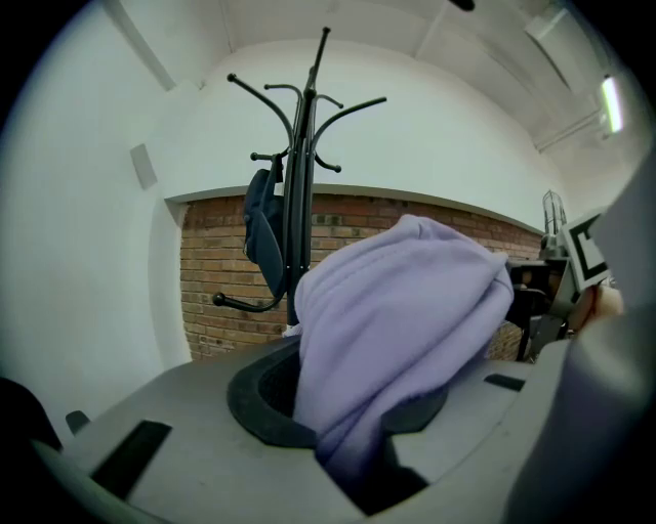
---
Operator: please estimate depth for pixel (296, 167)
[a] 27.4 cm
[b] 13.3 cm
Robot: a
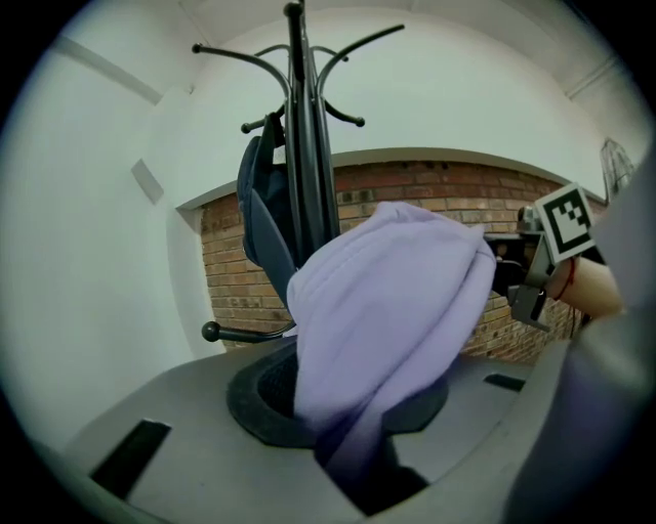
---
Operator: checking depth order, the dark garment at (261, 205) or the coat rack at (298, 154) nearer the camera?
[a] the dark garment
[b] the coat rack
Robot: a
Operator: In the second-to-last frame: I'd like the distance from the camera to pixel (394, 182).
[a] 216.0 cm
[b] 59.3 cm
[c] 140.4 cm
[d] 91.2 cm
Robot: b
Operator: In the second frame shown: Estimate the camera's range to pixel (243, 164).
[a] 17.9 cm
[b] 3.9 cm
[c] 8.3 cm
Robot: a
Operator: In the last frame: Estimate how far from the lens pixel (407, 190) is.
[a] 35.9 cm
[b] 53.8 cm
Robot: b
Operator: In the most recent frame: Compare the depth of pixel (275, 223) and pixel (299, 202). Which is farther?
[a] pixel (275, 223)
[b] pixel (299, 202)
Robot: b
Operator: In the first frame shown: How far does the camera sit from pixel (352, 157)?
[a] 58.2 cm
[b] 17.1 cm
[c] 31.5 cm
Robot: a
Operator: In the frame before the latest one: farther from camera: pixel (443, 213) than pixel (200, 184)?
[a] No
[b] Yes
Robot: b
